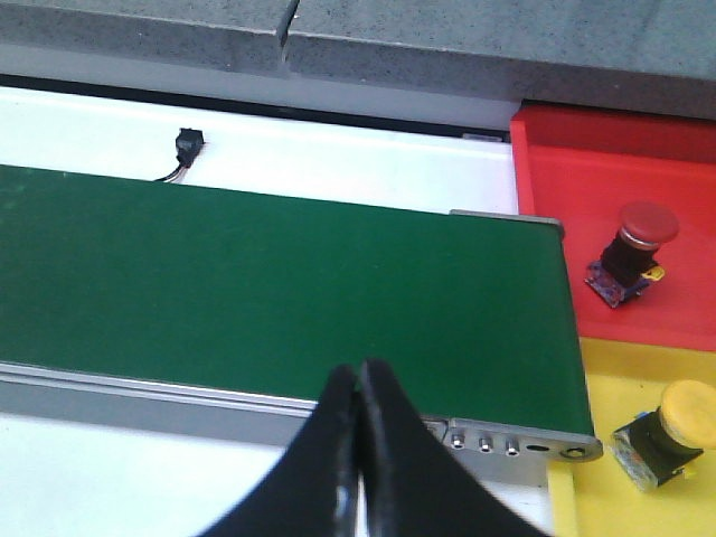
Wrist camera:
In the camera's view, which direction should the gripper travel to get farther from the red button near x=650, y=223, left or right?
Left
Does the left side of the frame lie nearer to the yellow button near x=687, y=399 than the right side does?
No
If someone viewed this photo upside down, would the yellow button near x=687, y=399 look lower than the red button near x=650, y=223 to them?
No
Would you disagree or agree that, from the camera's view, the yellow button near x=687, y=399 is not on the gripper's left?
Agree
